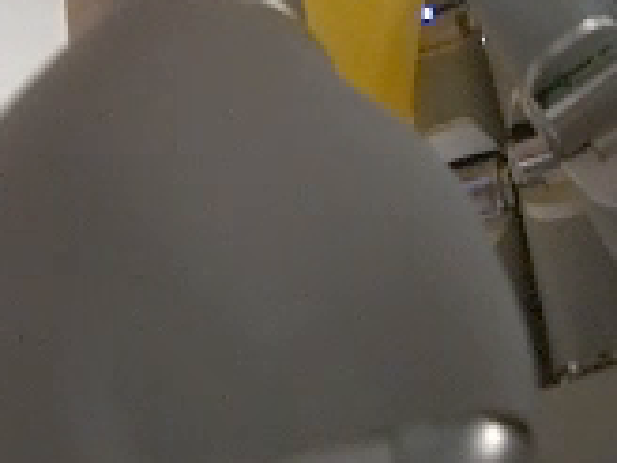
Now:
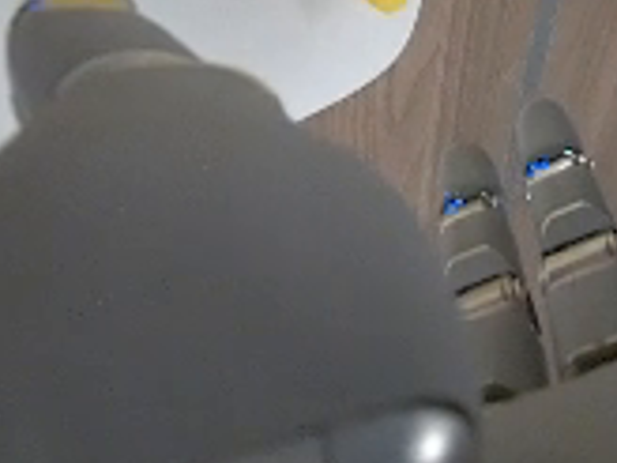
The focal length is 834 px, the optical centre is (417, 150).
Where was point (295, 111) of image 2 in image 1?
out of view
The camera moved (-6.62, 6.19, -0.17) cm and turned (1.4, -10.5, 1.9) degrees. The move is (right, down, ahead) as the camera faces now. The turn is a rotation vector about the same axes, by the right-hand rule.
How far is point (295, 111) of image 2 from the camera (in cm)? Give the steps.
Match in image 1: out of view, so can't triangulate
Depth ~ 32.2 cm
